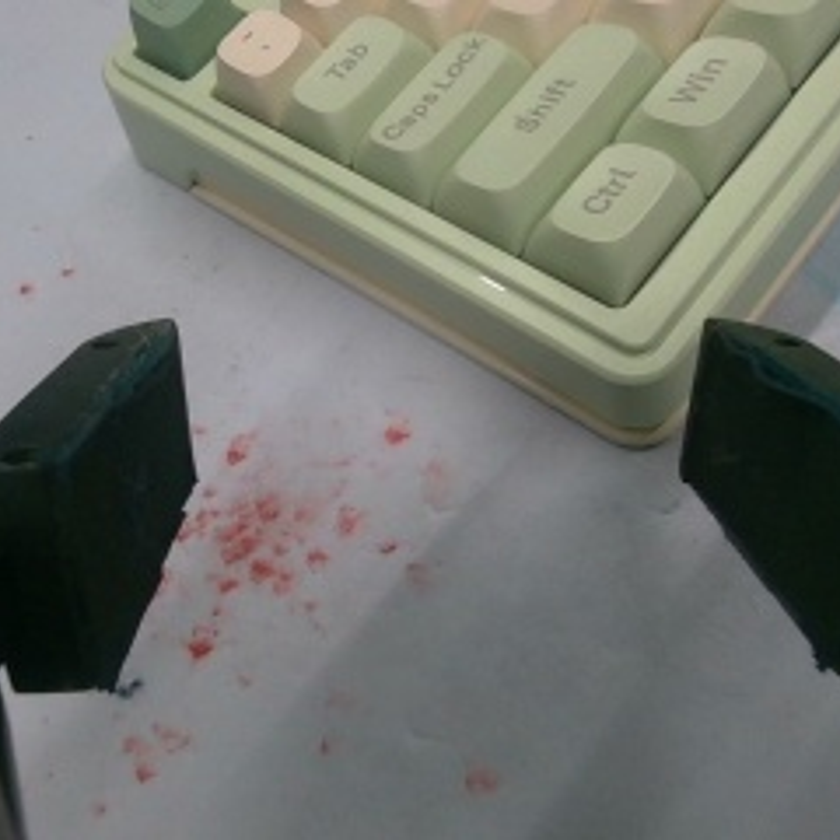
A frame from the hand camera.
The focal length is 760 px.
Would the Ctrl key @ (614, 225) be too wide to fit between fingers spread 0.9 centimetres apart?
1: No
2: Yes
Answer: 2
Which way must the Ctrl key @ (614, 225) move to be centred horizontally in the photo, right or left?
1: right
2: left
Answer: 2
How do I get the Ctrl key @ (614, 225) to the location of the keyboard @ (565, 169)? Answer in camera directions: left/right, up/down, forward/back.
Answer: 0.5 centimetres to the left, 1.1 centimetres up, 1.0 centimetres forward
